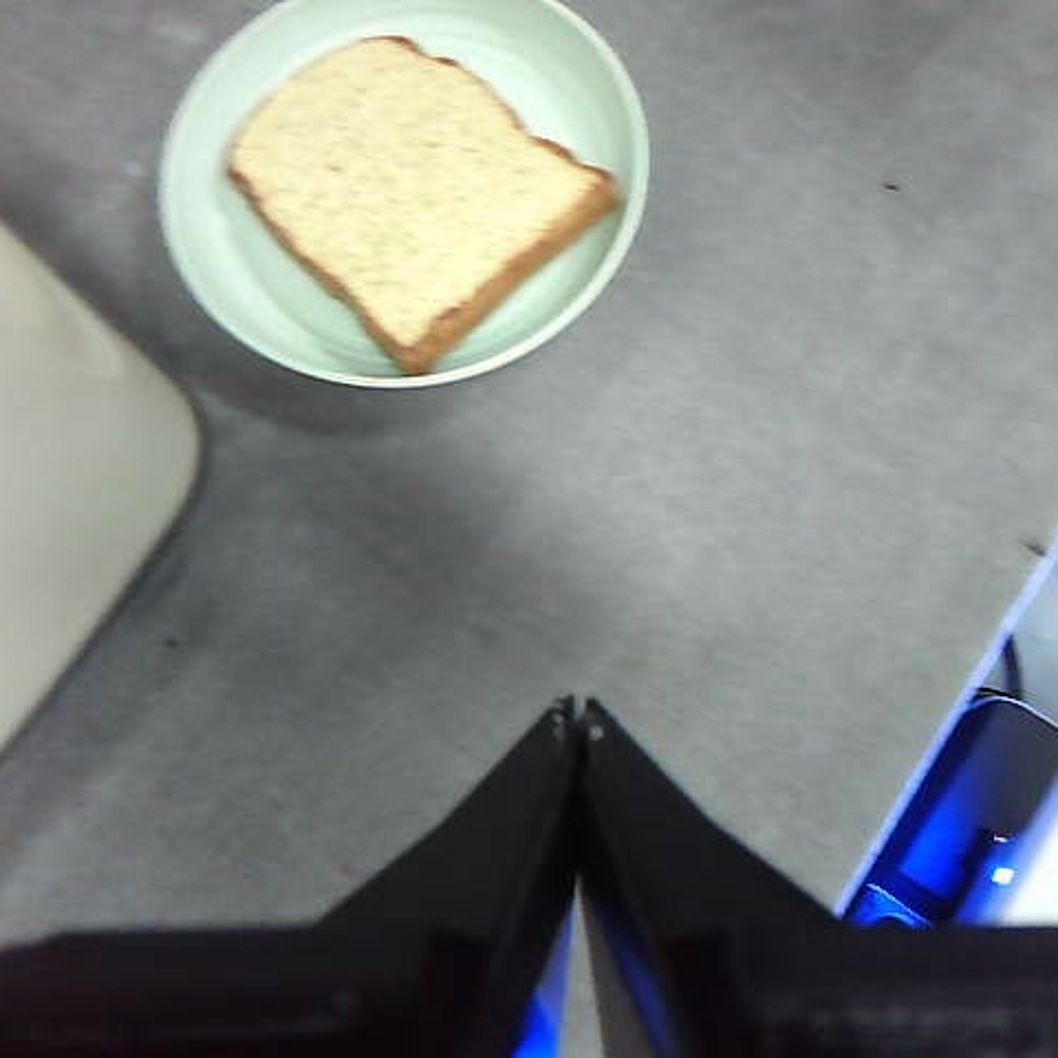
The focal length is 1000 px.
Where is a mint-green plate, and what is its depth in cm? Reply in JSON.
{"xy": [552, 67], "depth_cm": 43.4}
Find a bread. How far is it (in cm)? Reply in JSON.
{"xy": [386, 164], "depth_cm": 41.4}
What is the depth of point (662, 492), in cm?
39.0
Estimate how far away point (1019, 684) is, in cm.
108.0
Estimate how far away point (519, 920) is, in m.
0.08
